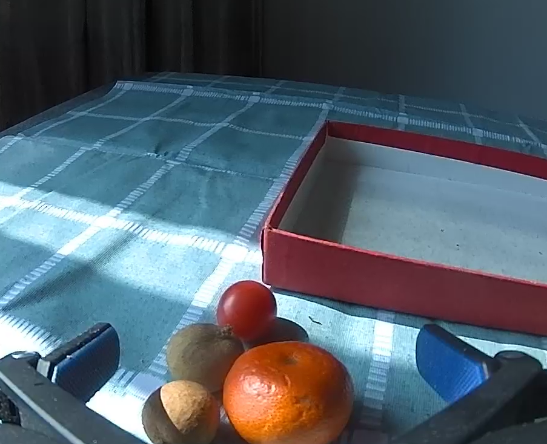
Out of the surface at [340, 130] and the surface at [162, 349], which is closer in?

The surface at [162, 349]

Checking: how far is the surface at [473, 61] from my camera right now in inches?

Approximately 41.0 inches

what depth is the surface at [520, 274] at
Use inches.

Approximately 9.6 inches

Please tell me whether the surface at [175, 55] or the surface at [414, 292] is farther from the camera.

The surface at [175, 55]

